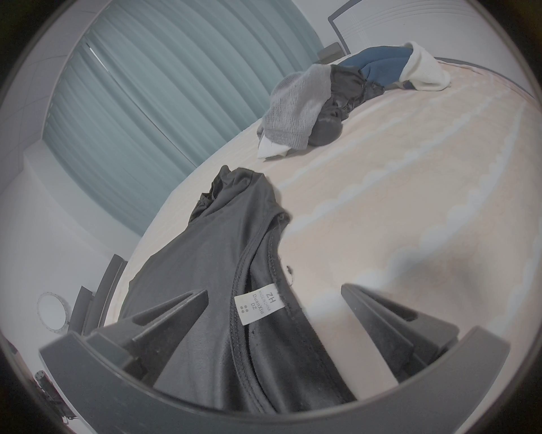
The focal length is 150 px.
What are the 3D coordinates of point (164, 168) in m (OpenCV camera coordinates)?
(-1.193, -0.548, 1.368)

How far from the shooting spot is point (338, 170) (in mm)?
155

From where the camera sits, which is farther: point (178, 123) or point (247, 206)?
point (178, 123)

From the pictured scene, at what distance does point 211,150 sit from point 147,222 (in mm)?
1603

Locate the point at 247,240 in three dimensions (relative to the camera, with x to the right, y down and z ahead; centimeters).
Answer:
(-2.4, 2.4, 15.0)

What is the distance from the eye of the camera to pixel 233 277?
0.410 feet

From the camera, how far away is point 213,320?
0.355ft

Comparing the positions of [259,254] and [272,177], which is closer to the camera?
[259,254]

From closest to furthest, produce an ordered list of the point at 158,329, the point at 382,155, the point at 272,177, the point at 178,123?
1. the point at 158,329
2. the point at 382,155
3. the point at 272,177
4. the point at 178,123

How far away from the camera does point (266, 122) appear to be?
213 mm

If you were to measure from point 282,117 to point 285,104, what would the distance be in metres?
0.02

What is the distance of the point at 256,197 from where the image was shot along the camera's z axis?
186mm

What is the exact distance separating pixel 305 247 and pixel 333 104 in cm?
27.0

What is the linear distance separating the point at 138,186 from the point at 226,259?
2.15 meters

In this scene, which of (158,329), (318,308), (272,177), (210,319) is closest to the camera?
(158,329)

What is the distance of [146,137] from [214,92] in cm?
86.5

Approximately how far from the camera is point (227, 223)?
19.5cm

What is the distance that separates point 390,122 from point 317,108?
11.4cm

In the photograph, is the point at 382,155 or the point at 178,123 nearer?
the point at 382,155

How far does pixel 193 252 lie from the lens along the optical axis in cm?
20.5

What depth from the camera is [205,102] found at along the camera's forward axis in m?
1.04

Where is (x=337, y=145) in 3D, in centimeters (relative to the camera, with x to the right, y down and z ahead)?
(9.6, -10.5, 18.9)

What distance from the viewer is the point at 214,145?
1.29 m
